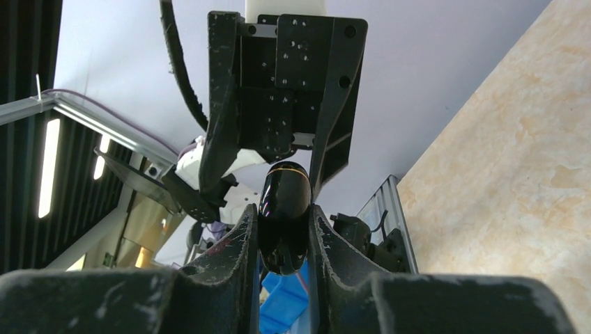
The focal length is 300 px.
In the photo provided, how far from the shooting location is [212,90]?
19.7cm

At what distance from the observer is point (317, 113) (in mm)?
237

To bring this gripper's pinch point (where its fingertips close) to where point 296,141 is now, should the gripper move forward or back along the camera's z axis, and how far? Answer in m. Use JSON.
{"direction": "forward", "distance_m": 0.093}

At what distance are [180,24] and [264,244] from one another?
0.740 m

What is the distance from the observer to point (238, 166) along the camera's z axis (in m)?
0.417

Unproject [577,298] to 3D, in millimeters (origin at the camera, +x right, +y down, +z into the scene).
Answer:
(256, 117, 271)

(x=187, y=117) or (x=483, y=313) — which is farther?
(x=187, y=117)

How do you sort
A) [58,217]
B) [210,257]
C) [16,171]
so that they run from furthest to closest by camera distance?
[58,217], [16,171], [210,257]

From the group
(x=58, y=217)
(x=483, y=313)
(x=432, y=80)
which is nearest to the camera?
(x=483, y=313)

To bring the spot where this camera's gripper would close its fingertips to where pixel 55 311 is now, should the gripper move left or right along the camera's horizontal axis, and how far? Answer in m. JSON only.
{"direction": "left", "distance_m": 0.021}

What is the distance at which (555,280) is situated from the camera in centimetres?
29.5

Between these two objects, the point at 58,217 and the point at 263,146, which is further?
the point at 58,217

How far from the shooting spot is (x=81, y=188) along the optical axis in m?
3.539

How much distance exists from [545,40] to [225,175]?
0.577 metres

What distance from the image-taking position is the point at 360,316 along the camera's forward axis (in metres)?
0.036

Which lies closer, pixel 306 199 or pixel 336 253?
pixel 336 253

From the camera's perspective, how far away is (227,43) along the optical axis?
20.2 centimetres

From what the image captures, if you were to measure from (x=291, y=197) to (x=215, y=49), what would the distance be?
131 millimetres

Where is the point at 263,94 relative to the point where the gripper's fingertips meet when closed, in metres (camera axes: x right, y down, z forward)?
(-0.020, -0.076, 0.077)

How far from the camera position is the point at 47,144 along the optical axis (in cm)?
267.7

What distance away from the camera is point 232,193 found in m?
0.524

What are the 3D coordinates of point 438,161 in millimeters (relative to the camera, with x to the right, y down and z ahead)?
(292, -16, 612)

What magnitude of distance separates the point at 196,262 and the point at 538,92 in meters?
0.550

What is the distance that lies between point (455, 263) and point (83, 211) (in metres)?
4.465

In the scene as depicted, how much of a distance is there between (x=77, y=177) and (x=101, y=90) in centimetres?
325.3

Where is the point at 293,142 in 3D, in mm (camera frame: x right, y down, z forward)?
(-2, -21, 242)

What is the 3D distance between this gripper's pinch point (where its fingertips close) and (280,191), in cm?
2.2
